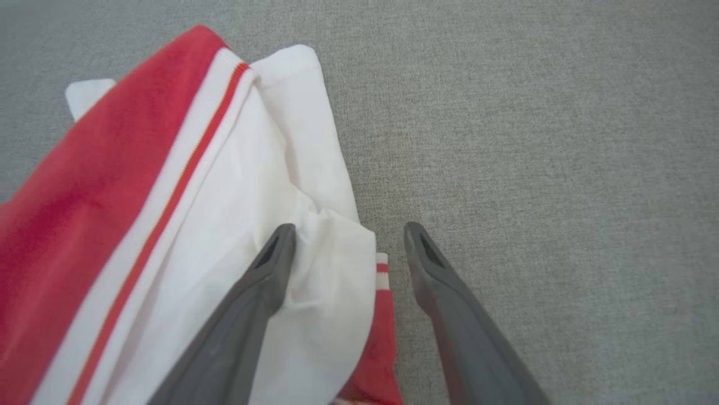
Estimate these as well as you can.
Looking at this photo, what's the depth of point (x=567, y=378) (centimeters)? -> roughly 10 centimeters
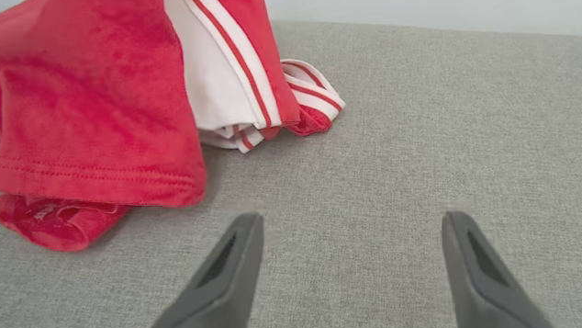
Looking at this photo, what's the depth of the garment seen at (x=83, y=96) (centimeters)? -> roughly 25 centimeters
